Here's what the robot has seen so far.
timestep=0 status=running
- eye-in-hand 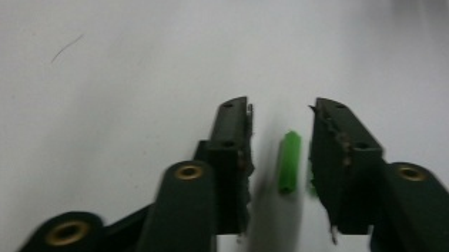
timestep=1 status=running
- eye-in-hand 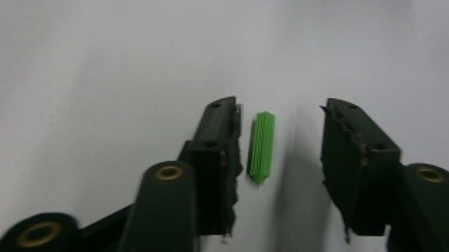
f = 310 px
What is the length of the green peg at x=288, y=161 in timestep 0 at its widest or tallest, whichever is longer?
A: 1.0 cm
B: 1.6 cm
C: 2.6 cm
C
